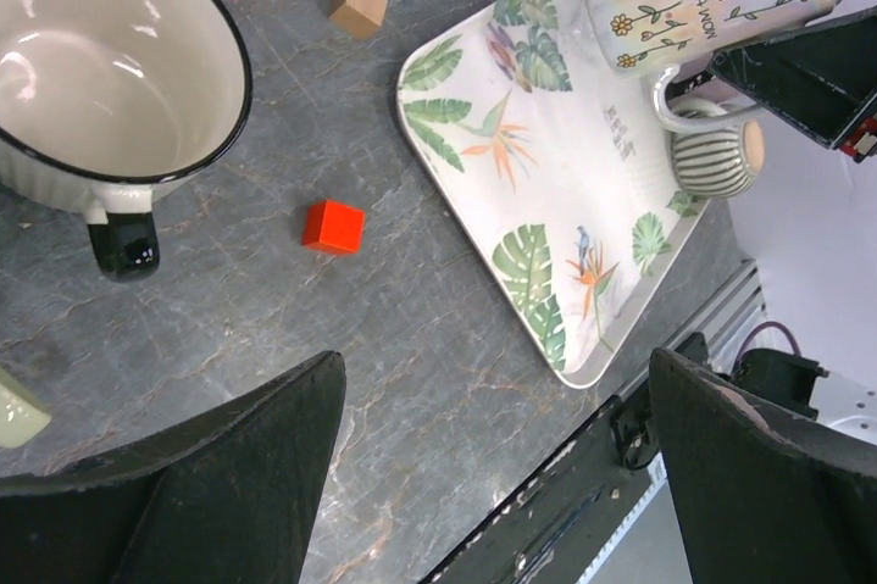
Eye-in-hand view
If this image had been mistakenly mirrored left-to-right, on which side of the red cube located at [332, 234] would the handle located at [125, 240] appear, left or right?
[A] left
[B] right
[B] right
Should I tell a person facing the camera to turn to their right from the red cube located at [332, 234] to find the mug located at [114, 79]?
[A] no
[B] yes
[B] yes
If they were exactly equal in size, which would fill more of the frame: the red cube located at [332, 234] or the handle?
[A] the red cube
[B] the handle
[B] the handle
Measuring in pixels up from the bottom edge of the photo, is the red cube located at [332, 234] at a greater height than the mug?
[A] no
[B] yes
[A] no
A gripper heading camera-right to come level with the handle halts here. Which error is this, overshot or stopped short?
[A] stopped short
[B] overshot
[B] overshot
In a camera coordinate system whose z axis points into the scene, would the red cube located at [332, 234] sit at a higher z than the handle?
[A] yes
[B] no
[A] yes
